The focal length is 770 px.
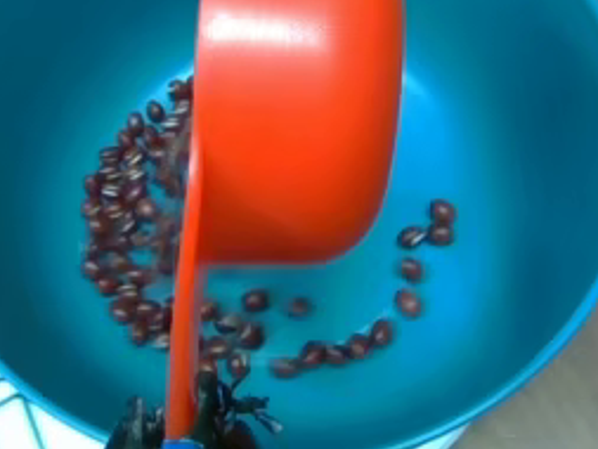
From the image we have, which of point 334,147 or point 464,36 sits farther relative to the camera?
point 464,36

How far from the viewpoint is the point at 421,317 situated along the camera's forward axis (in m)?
0.22

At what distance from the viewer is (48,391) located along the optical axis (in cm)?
15.5

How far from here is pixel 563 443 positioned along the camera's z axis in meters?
0.25

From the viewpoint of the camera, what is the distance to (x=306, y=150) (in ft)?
0.35

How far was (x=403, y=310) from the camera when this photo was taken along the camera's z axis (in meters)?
0.22

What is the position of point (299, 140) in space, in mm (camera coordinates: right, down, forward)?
(0, -12, 106)

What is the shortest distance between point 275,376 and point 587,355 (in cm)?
10.6

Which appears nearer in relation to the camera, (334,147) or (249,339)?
(334,147)

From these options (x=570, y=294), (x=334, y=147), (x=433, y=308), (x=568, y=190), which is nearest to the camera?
(x=334, y=147)

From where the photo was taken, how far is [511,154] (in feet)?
0.72

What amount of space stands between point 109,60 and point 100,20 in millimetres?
14

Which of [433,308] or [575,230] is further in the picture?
[433,308]

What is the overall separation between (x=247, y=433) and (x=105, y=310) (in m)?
0.14

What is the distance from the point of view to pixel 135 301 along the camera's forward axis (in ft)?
0.71

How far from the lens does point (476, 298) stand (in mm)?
211

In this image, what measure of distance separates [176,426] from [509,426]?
7.35 inches

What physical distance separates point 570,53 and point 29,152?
147 mm

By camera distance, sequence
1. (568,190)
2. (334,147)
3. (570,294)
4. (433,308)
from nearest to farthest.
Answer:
(334,147) < (570,294) < (568,190) < (433,308)

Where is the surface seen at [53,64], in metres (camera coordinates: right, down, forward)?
(-0.073, -0.047, 0.220)

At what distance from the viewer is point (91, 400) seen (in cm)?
16.7

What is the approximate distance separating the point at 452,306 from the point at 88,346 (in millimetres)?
98

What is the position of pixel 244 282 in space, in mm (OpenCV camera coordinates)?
(-17, 17, 229)
